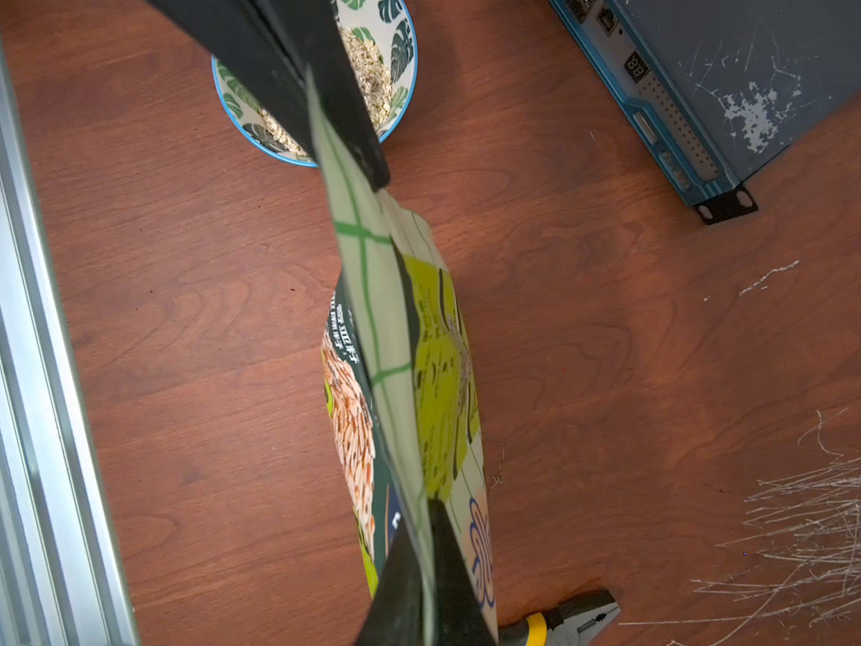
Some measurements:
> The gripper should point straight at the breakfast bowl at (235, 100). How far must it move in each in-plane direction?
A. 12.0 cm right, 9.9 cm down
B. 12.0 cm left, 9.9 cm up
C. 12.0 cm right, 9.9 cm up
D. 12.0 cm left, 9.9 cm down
B
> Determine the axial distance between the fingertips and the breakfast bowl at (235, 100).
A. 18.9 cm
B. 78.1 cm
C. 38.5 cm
A
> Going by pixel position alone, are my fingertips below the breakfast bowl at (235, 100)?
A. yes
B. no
A
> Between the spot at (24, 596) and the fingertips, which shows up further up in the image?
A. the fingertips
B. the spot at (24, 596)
A
